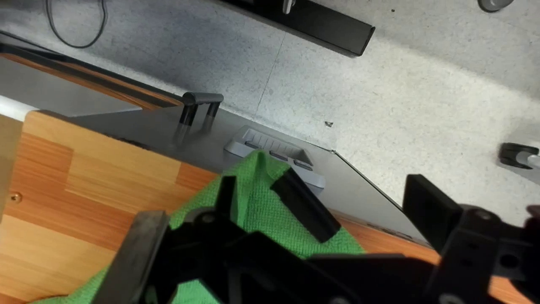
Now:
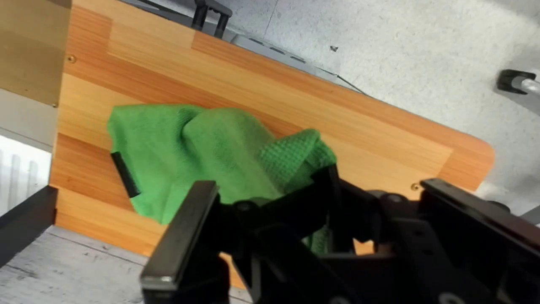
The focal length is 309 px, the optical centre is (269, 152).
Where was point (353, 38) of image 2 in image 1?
[348, 113]
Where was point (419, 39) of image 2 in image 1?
[416, 114]
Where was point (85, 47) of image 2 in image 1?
[35, 183]
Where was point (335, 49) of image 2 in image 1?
[330, 124]
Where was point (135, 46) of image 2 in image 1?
[102, 181]
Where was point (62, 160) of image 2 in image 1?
out of view
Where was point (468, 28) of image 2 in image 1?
[463, 103]
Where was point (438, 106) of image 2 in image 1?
[441, 180]
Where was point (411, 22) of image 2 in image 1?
[406, 97]
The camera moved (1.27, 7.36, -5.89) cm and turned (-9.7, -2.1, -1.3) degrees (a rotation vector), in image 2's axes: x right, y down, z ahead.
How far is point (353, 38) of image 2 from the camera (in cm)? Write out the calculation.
In image 1: (348, 113)
Lens distortion: small
With the camera's turn undone = (348, 113) rotated by (9.7, 2.1, 1.3) degrees = (365, 60)
Shift in y = 60 − 38 = 22 px
Pixels from centre = 60 − 152 = -92 px
Depth = (focal length × move down − pixels from centre × move ahead) ÷ shift = (309 × 7.36 − (-92) × (-5.89)) ÷ 22 = (2274.24 − 541.88) ÷ 22 = 1732.36 ÷ 22 = 78.7 cm
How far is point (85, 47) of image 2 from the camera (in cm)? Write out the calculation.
In image 1: (35, 183)
Lens distortion: small
With the camera's turn undone = (35, 183) rotated by (9.7, 2.1, 1.3) degrees = (53, 125)
Shift in y = 125 − 47 = 78 px
Pixels from centre = 125 − 152 = -27 px
Depth = (focal length × move down − pixels from centre × move ahead) ÷ shift = (309 × 7.36 − (-27) × (-5.89)) ÷ 78 = (2274.24 − 159.03) ÷ 78 = 2115.21 ÷ 78 = 27.1 cm
